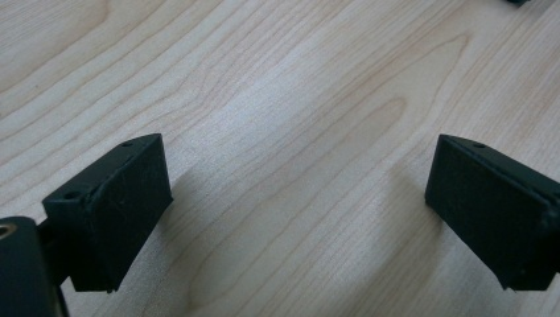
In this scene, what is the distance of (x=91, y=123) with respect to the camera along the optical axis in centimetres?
10.7

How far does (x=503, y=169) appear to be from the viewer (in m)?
0.060

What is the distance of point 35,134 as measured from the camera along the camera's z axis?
10.5cm

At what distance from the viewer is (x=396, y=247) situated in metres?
0.091

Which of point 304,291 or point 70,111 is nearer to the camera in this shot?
point 304,291

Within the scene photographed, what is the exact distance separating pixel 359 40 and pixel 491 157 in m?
0.079

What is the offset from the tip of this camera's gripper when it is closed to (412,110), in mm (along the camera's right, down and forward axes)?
(47, -14, 3)

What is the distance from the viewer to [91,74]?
11.6 cm

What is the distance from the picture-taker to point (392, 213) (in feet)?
0.313

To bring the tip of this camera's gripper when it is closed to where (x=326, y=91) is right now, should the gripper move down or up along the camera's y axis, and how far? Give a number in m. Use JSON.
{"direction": "up", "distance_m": 0.022}

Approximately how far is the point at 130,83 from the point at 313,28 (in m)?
0.081

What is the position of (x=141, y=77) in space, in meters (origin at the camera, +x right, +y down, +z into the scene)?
(-0.056, -0.033, 0.116)

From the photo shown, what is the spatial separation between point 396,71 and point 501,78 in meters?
0.043

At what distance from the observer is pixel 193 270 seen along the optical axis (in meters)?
0.088

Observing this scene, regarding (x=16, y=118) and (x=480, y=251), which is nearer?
(x=480, y=251)

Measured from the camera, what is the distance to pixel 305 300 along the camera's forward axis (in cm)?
8.5

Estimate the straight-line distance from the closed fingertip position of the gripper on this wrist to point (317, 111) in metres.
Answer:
0.017

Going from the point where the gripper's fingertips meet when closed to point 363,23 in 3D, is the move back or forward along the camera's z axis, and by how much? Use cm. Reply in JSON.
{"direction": "forward", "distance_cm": 2.1}

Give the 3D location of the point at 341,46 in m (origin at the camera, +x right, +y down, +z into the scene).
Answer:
(0.026, -0.048, 0.123)

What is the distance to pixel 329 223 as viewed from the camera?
0.094m

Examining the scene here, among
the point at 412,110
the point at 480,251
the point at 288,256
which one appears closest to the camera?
the point at 480,251

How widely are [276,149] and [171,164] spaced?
0.124ft

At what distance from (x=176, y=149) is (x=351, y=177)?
63 millimetres

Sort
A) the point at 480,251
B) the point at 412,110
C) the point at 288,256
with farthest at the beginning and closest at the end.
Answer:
the point at 412,110 > the point at 288,256 > the point at 480,251

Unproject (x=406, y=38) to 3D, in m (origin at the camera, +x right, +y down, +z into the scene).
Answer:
(0.055, -0.053, 0.125)

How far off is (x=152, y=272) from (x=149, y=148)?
0.041 metres

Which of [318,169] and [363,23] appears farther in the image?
[363,23]
